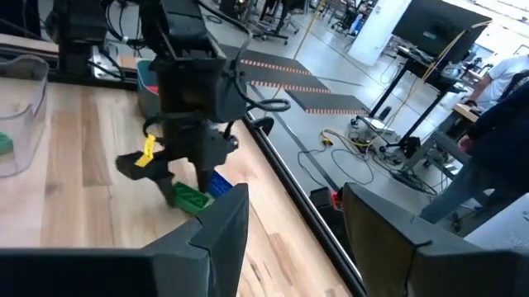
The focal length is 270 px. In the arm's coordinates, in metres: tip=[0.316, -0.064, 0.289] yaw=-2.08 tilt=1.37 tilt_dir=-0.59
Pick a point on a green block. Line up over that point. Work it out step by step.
Green block: pixel (192, 200)
Where the gripper would land: below the picture
Offset right in the picture ≈ -0.041 m
Offset up in the picture ≈ 0.242 m
Picture right, in the arm's axes = (cos(yaw), sin(yaw)) = (cos(-2.08), sin(-2.08)) = (-0.487, -0.873)
Picture up, in the arm's axes = (-sin(yaw), cos(yaw)) = (0.873, -0.487)
Move = offset right × picture right + offset up × picture up = -0.041 × (-0.487, -0.873) + 0.242 × (0.873, -0.487) = (0.231, -0.082) m
Target = tip + move = (0.316, -0.064) + (0.231, -0.082) = (0.547, -0.146) m
Length of the move = √(0.231² + (-0.082)²) = 0.245 m
Lined up already (within 0.02 m)? 0.245 ≥ 0.02, so no
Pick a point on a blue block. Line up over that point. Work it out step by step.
Blue block: pixel (219, 186)
Where the gripper would land: below the picture
Offset right in the picture ≈ -0.003 m
Offset up in the picture ≈ 0.285 m
Picture right, in the arm's axes = (cos(yaw), sin(yaw)) = (cos(-2.08), sin(-2.08)) = (-0.487, -0.873)
Picture up, in the arm's axes = (-sin(yaw), cos(yaw)) = (0.873, -0.487)
Move = offset right × picture right + offset up × picture up = -0.003 × (-0.487, -0.873) + 0.285 × (0.873, -0.487) = (0.250, -0.136) m
Target = tip + move = (0.316, -0.064) + (0.250, -0.136) = (0.566, -0.200) m
Length of the move = √(0.250² + (-0.136)²) = 0.285 m
Lined up already (within 0.02 m)? 0.285 ≥ 0.02, so no
